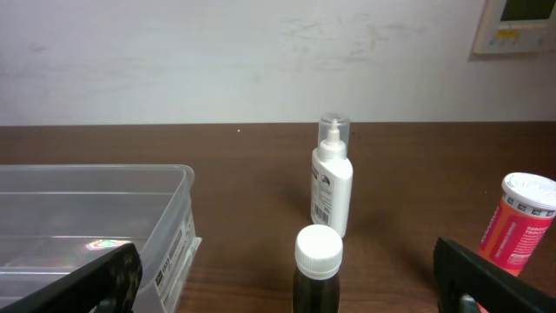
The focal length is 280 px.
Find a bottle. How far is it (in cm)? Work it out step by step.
Pixel: (333, 169)
Opposite edges: (311, 174), (352, 175)
Size in the image = sqrt((352 - 311)^2 + (175 - 174)^2) = 41 px
Physical size ≈ 4.3 cm
Distance from the camera = focal length * physical size / size in the image = 280 * 4.3 / 41 = 29.4 cm
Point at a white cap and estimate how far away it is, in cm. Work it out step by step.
Pixel: (319, 246)
Opposite edges: (319, 224), (319, 279)
Size in the image = 279 - 224 = 55 px
Physical size ≈ 3.4 cm
Distance from the camera = focal length * physical size / size in the image = 280 * 3.4 / 55 = 17.3 cm
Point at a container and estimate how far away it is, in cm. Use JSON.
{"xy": [80, 209], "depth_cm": 32.2}
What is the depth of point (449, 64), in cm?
56.8
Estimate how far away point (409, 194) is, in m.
0.396
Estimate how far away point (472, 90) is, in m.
0.590
